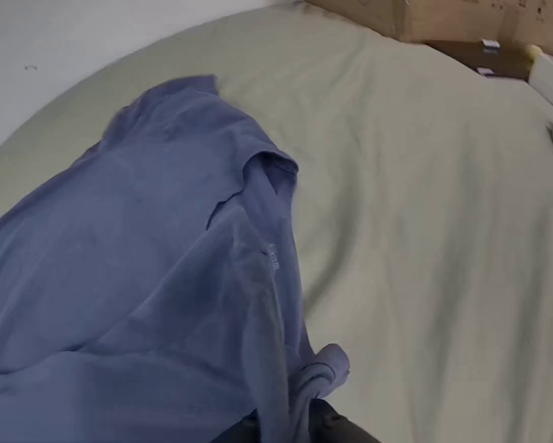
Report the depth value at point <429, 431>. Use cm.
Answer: Approx. 10.8 cm
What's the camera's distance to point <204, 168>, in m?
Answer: Approx. 0.253 m
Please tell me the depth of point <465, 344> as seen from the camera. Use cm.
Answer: Approx. 13.3 cm
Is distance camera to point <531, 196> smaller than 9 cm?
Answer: Nope
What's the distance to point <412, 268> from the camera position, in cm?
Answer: Approx. 17.1 cm
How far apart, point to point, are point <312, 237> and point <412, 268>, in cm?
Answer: Approx. 7.2 cm
